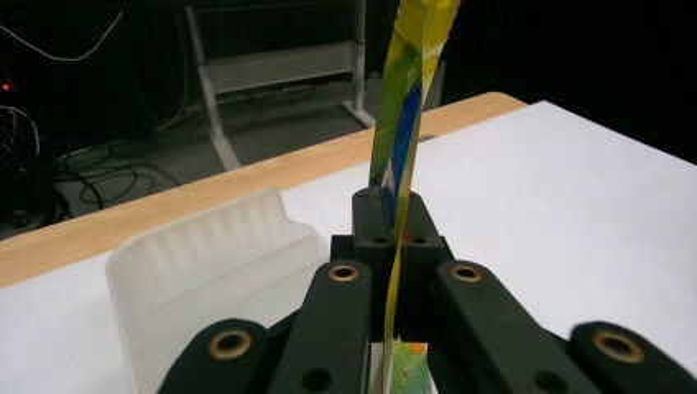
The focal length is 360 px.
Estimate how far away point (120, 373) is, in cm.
25.8
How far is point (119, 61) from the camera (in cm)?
128.3
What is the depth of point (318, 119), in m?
1.845
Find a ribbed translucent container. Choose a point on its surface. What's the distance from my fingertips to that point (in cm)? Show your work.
Where the fingertips would meet: at (379, 216), depth ≈ 11.2 cm
Ribbed translucent container: at (206, 261), depth ≈ 27.2 cm
Forward = object depth - fingertip depth = 27.2 - 11.2 = 16.0 cm
Right of the fingertips ≈ -12.0 cm
Down from the fingertips ≈ 4.3 cm
Distance = √(forward² + right² + down²) = √(16.0² + (-12.0)² + 4.3²) = 20.5 cm
